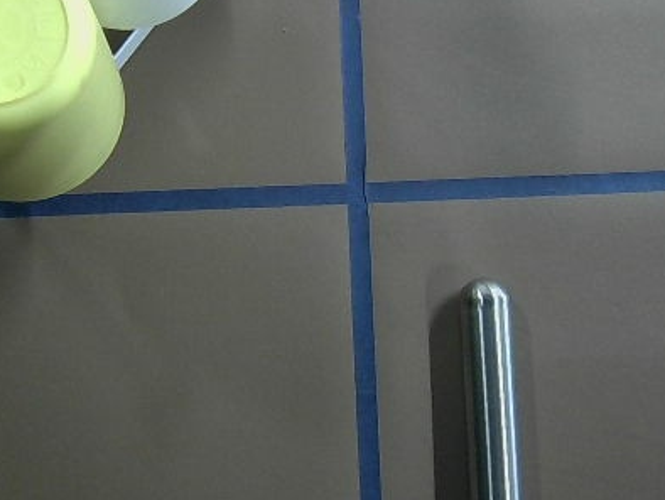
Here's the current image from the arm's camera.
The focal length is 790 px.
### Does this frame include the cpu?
No

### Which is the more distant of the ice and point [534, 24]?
Ice not found

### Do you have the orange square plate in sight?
No

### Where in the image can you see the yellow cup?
[0, 61]

